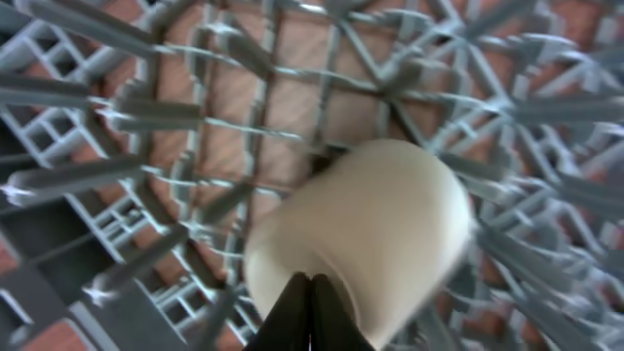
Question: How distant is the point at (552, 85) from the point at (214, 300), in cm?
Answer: around 24.7 cm

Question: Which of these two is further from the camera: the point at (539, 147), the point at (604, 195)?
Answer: the point at (539, 147)

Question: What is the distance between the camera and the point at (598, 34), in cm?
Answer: around 17.8 cm

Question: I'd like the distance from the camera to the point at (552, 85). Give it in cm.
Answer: around 18.4 cm

